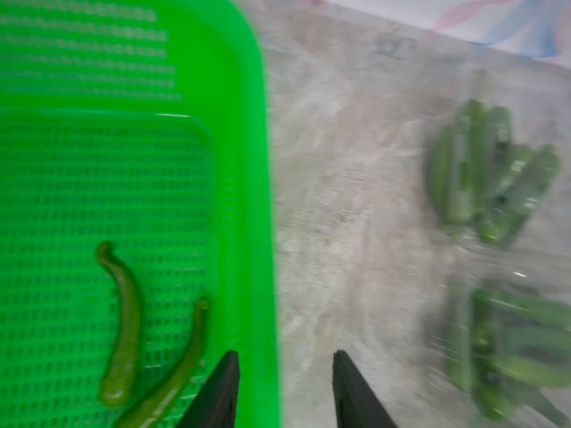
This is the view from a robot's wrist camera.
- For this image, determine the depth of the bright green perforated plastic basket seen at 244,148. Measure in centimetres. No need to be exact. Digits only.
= 14
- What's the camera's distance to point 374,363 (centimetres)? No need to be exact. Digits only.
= 22
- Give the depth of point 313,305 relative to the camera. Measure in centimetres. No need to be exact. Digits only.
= 22
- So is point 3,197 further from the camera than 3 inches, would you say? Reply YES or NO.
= YES
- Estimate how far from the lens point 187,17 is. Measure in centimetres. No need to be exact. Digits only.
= 16
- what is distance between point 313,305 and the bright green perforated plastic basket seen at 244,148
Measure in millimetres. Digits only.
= 145
